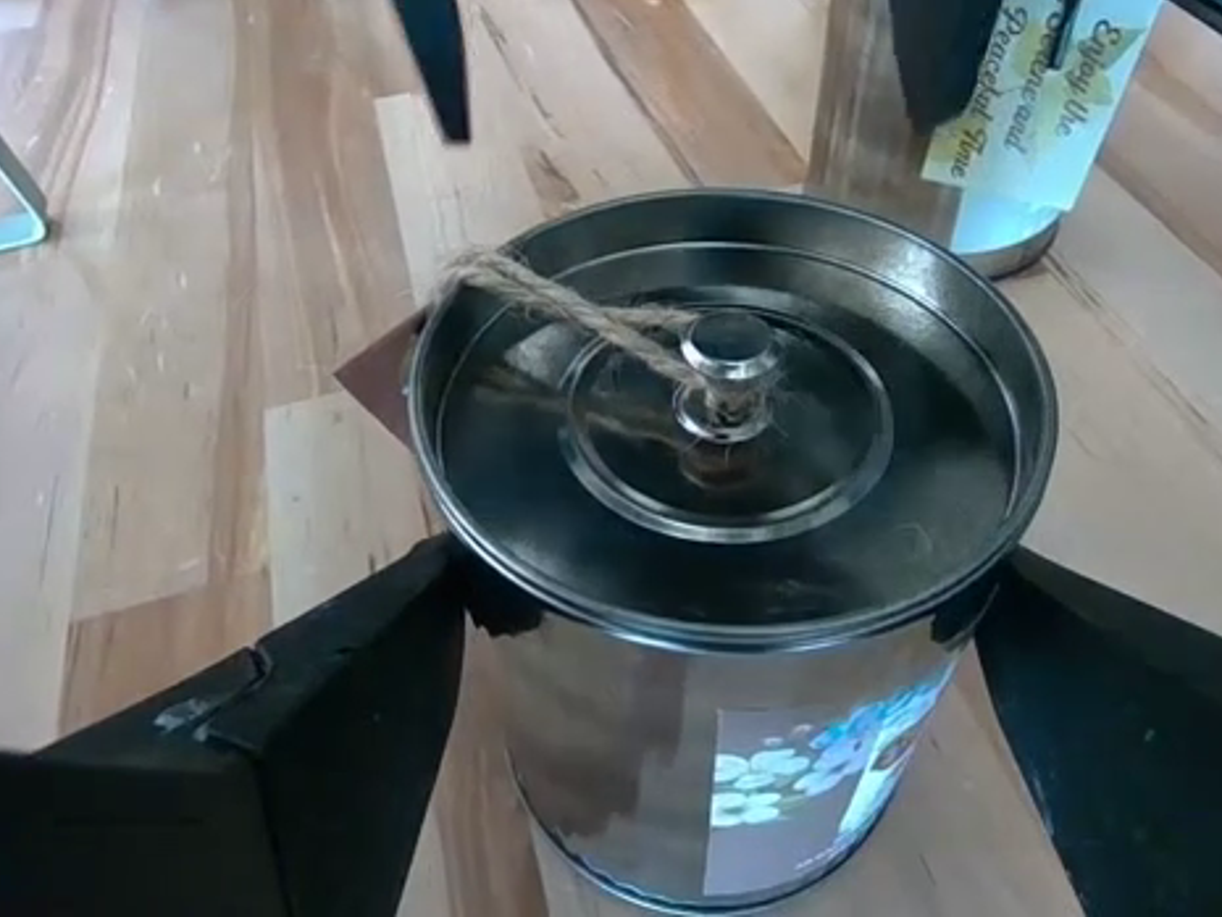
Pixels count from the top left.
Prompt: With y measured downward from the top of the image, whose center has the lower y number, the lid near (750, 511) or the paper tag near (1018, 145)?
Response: the paper tag

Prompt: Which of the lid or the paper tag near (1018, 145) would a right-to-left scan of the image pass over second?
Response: the lid

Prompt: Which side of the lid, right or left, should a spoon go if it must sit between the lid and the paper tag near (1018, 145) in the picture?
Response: right

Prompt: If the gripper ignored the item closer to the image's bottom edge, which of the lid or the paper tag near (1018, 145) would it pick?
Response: the paper tag

